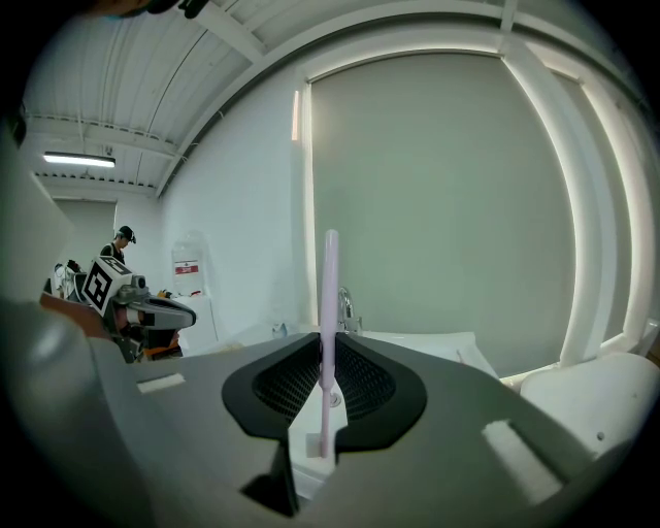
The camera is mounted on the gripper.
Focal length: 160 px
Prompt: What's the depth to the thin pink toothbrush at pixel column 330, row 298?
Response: 4.5 inches

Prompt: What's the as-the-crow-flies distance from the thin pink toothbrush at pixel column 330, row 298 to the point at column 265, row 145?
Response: 42.0 inches

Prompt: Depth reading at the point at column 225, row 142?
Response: 40.0 inches

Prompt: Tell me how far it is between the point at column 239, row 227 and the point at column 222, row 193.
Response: 15.9 inches

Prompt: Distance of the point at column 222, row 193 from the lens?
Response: 38.8 inches

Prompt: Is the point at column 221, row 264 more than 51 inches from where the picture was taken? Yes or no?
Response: no

